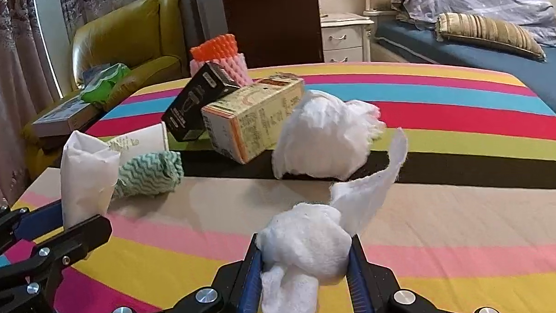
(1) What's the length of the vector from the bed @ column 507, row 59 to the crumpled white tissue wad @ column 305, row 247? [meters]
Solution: 1.271 m
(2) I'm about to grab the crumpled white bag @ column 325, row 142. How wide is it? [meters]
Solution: 0.069 m
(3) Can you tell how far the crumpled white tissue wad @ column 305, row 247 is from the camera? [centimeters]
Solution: 10.2 cm
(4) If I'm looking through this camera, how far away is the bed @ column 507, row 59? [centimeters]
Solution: 89.7 cm
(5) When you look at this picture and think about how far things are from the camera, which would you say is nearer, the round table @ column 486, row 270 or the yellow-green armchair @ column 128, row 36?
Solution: The round table
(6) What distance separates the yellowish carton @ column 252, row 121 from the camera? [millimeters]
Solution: 250 mm
